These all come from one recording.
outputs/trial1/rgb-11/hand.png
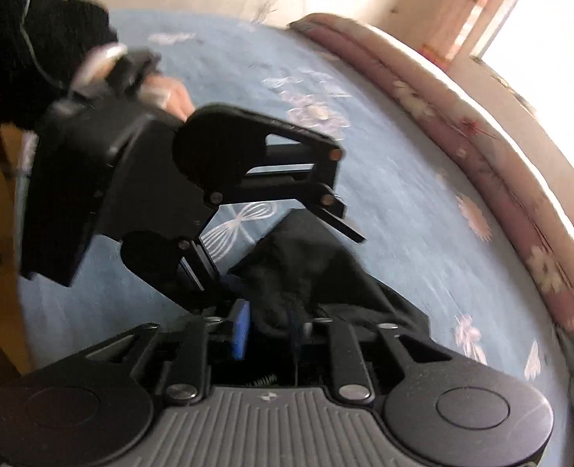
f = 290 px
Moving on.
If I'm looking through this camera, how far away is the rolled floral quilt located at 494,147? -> approx. 27.9 inches
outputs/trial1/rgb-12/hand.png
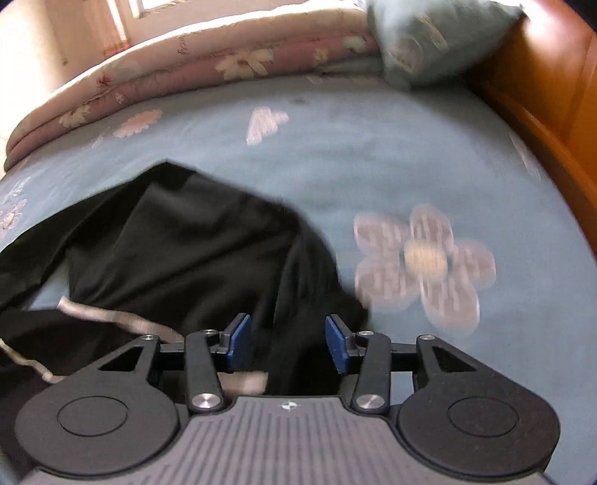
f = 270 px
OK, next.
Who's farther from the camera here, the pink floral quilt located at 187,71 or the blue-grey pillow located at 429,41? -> the pink floral quilt
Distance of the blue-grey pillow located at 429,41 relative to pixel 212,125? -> approx. 20.6 inches
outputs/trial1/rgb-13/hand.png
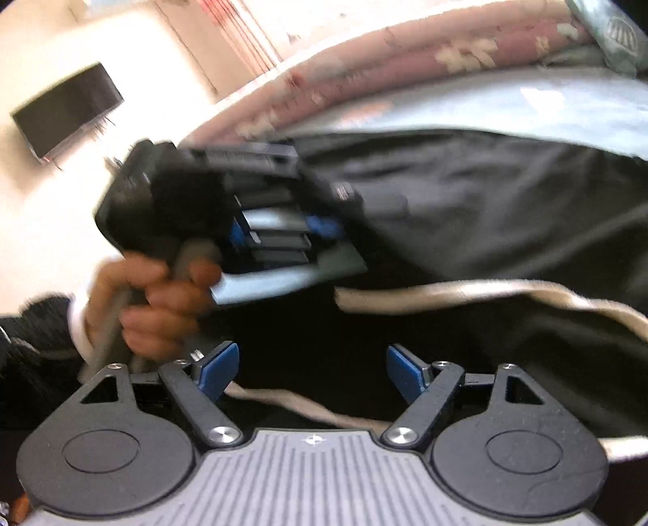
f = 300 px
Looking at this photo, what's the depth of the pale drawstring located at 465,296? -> approx. 6.4 inches
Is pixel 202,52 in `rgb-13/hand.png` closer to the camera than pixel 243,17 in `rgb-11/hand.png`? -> no
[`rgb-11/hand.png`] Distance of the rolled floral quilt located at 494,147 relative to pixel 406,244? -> approx. 23.6 inches
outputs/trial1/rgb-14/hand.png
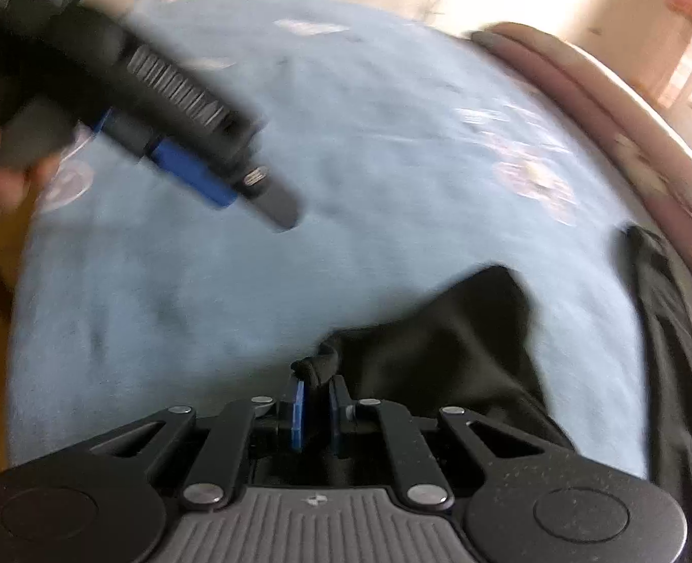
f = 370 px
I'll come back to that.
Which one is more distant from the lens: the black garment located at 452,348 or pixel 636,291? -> pixel 636,291
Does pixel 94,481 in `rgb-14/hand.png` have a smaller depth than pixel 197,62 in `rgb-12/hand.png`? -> yes
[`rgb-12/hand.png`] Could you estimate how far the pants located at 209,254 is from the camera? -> approx. 11.5 inches
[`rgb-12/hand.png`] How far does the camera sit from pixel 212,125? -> approx. 19.8 inches
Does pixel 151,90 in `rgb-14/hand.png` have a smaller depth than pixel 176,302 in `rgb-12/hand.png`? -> yes
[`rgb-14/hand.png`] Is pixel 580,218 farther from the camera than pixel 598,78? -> no
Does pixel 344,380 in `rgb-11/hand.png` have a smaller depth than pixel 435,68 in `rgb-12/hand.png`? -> yes
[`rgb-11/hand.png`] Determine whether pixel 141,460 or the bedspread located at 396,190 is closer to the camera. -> pixel 141,460
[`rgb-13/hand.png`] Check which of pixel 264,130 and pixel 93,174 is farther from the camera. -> pixel 93,174
